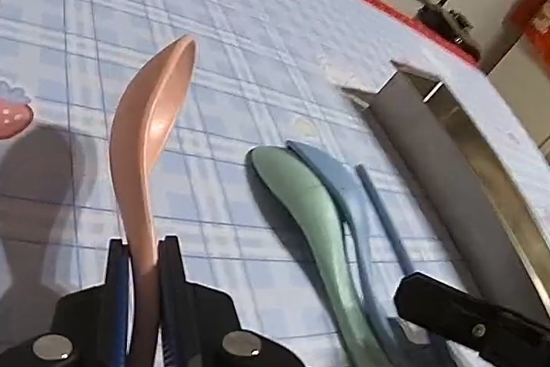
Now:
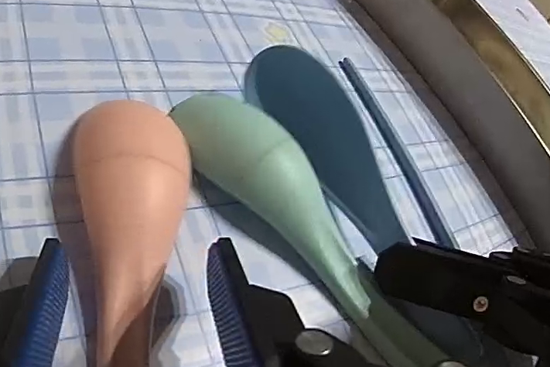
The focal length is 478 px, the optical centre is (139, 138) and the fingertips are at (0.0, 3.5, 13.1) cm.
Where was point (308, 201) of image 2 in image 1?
[331, 235]
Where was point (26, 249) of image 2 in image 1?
[96, 268]
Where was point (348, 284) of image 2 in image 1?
[352, 318]
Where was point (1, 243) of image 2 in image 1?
[76, 259]
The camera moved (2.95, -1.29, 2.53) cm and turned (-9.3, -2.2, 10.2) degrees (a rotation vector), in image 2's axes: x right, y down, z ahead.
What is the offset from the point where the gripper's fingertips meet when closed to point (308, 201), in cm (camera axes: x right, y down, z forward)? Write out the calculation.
Same point in image 1: (331, 235)
Lens distortion: too large to triangulate
Depth ≈ 14.7 cm
Right of the camera ≈ 5.5 cm
Down from the camera ≈ 2.0 cm
Offset = (right, down, depth) − fingertips = (5.5, 2.0, 14.7) − (0.0, 3.5, 13.1) = (5.5, -1.5, 1.6) cm
Between the fingers? no
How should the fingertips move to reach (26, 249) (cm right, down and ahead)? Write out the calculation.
Same point in image 1: (96, 268)
Lens distortion: small
Without the rotation = (96, 268) rotated by (9.3, 2.2, -10.2) degrees = (132, 191)
Disparity in x = 132 − 26 = 106 px
Pixels from centre = 132 − 139 = -7 px
Depth = (focal length × move right − pixels from centre × move ahead) ÷ disparity = (478 × 2.95 − (-7) × 2.53) ÷ 106 = (1410.1 − (-17.71)) ÷ 106 = 1427.81 ÷ 106 = 13.5 cm
Right of the camera ≈ -3.3 cm
Down from the camera ≈ 3.3 cm
Offset = (right, down, depth) − fingertips = (-3.3, 3.3, 13.5) − (0.0, 3.5, 13.1) = (-3.3, -0.2, 0.4) cm
Between the fingers? maybe
